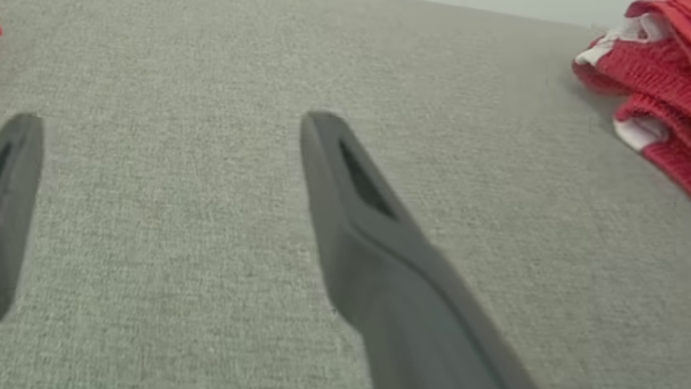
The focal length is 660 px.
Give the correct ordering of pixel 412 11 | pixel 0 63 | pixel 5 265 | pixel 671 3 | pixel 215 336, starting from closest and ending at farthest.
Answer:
pixel 5 265
pixel 215 336
pixel 0 63
pixel 671 3
pixel 412 11

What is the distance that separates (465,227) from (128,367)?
0.432 ft

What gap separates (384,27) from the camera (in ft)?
1.238

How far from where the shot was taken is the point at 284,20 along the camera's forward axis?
0.351m

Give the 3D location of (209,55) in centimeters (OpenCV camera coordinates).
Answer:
(-6.1, -6.3, 29.6)

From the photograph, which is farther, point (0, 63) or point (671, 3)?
point (671, 3)

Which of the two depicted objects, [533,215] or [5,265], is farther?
[533,215]

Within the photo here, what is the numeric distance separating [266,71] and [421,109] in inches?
2.78

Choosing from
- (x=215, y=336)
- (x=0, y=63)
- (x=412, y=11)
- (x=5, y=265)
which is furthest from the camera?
(x=412, y=11)

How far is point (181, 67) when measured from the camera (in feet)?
0.924

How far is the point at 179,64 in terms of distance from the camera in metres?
0.283

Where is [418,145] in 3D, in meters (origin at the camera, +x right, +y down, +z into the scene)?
(0.029, -0.021, 0.286)

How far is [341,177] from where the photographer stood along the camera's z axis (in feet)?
0.296

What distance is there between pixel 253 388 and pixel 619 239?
6.27 inches

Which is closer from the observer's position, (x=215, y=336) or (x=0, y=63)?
(x=215, y=336)

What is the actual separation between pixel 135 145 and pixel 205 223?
0.143 feet

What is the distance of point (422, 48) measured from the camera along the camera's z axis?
1.204 feet

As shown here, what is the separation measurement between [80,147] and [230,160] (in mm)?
56

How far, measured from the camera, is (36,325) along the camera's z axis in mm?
174

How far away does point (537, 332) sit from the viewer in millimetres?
233

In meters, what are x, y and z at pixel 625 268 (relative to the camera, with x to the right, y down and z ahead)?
(0.095, 0.024, 0.268)

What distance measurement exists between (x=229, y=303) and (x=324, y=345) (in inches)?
1.14

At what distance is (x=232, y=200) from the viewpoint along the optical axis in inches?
9.01
